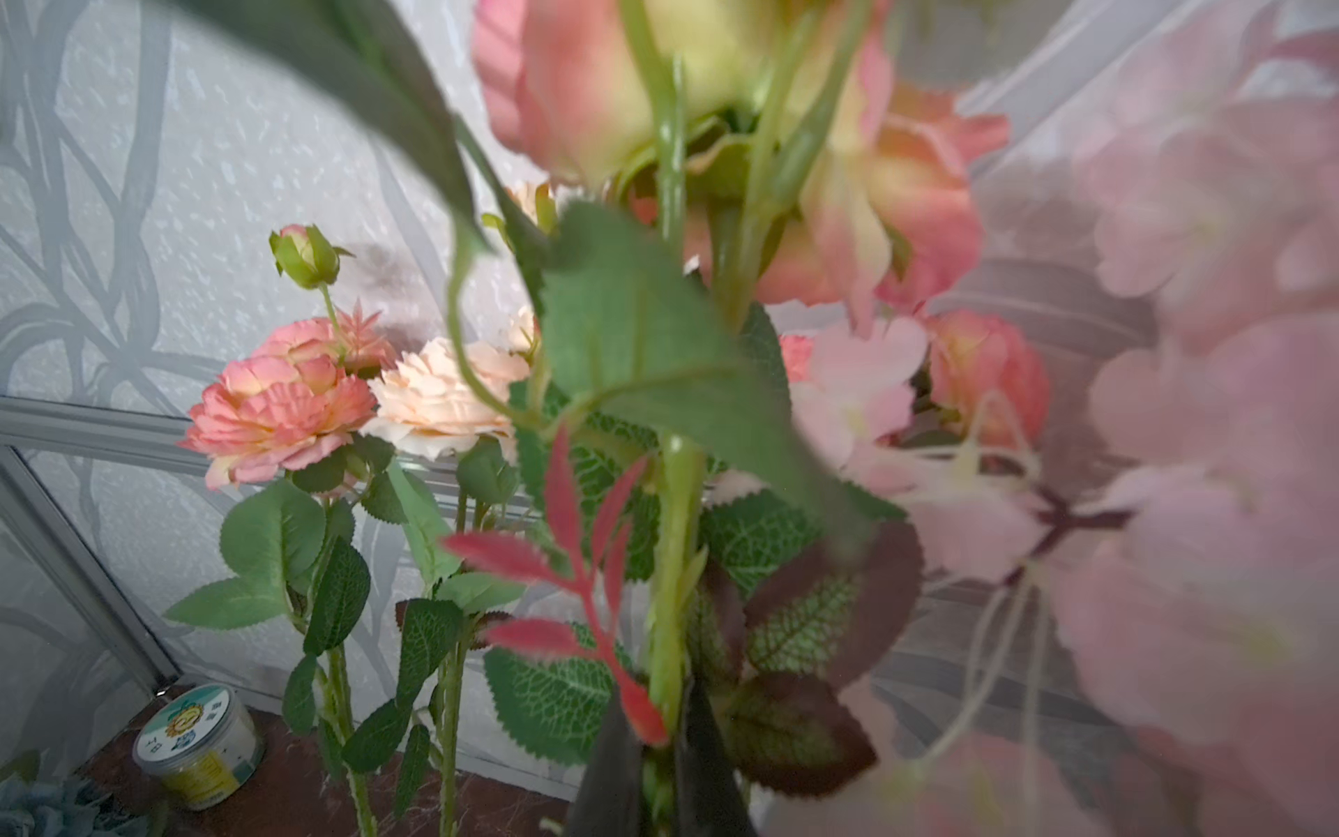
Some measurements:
Measured across, the pink flower located at (281, 411) comes to 52 millimetres.
